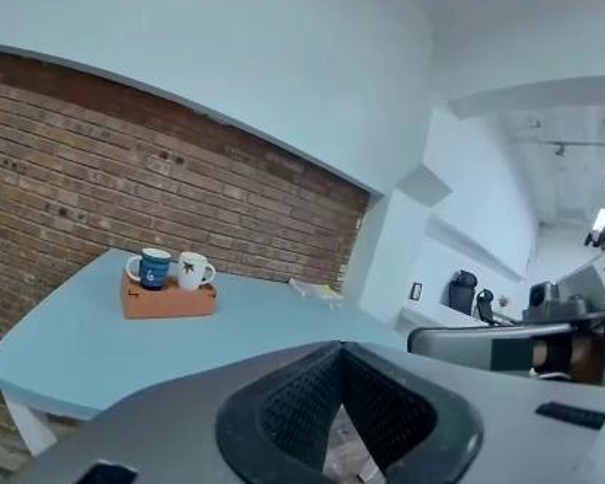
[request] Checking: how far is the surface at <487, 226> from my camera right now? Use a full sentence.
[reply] Seen from the camera, the surface at <487, 226> lies at a depth of 1.999 meters.
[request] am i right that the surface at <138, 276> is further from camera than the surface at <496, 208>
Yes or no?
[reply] no
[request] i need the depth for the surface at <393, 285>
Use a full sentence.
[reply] In this image, the depth of the surface at <393, 285> is roughly 1.310 meters.
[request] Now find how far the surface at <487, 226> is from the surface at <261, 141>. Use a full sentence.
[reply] The straight-line distance between the surface at <261, 141> and the surface at <487, 226> is 2.547 meters.
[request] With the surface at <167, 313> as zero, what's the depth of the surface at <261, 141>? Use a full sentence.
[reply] Measured from the camera, the surface at <261, 141> sits behind the surface at <167, 313> by 0.481 meters.
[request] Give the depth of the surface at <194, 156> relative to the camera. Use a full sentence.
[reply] The distance from the camera to the surface at <194, 156> is 0.900 meters.
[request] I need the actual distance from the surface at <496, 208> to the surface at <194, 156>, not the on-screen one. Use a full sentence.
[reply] A string stretched from the surface at <496, 208> to the surface at <194, 156> would measure 3.076 meters.
